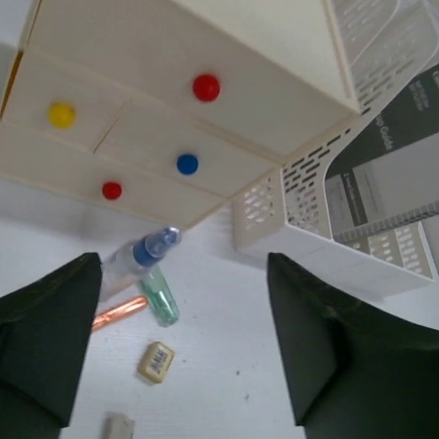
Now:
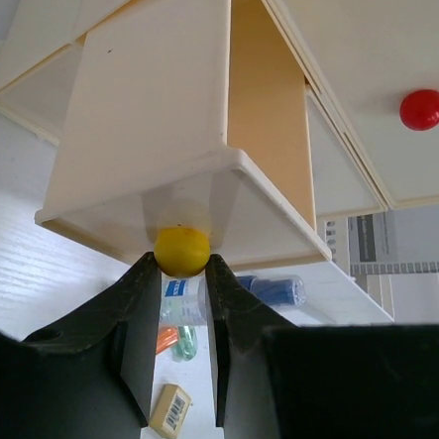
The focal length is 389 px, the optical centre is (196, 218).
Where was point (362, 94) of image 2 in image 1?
[166, 93]
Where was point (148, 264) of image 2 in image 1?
on the gripper
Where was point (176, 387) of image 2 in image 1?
[158, 343]
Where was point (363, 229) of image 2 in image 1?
[351, 197]
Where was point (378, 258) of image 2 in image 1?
[369, 218]
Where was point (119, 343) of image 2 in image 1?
on the gripper
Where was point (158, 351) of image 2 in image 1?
[128, 312]
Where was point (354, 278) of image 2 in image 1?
[354, 244]
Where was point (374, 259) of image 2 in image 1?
[365, 220]
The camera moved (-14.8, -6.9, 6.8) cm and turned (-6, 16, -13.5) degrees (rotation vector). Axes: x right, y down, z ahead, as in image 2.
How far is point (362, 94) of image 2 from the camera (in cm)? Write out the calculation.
In image 1: (166, 93)
Lens distortion: small
Without the rotation = (166, 93) rotated by (6, -16, 13.5) degrees = (88, 21)
Parallax in x = 88 - 362 = -274 px
Pixels from centre = 88 - 196 = -108 px
Depth = (focal length · move right - pixels from centre · move ahead) / parallax = (389 · (-14.8) - (-108) · 6.8) / (-274) = (-5757.2 - (-734.4)) / (-274) = -5022.8 / (-274) = 18.3 cm
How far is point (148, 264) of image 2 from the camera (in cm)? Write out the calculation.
In image 1: it moves with the camera, so can't triangulate
Depth ≈ 12.8 cm
